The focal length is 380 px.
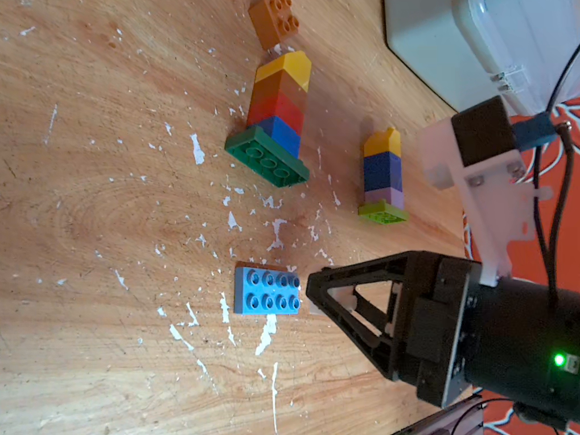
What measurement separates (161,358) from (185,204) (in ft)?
0.304

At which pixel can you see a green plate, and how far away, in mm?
(267, 156), 286 mm

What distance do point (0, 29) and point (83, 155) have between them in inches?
2.47

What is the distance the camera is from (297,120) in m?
0.305

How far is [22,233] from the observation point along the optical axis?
0.565 ft

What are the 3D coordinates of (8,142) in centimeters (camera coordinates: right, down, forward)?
(-13.3, -3.3, 17.3)

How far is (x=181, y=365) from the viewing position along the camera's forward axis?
230 mm

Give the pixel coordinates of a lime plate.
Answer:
(383, 212)

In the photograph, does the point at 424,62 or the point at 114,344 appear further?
the point at 424,62

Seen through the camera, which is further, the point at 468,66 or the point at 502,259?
the point at 468,66

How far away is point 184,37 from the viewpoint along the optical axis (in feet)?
0.878

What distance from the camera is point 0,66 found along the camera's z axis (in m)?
0.175

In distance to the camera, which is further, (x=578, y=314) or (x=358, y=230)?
(x=358, y=230)

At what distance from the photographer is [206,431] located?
0.238 meters

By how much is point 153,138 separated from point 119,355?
12.3 cm

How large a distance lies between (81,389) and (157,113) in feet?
0.515

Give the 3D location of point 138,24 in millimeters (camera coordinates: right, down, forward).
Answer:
(-95, -111, 239)

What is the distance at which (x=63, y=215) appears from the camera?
0.188m

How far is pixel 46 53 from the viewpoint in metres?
0.193
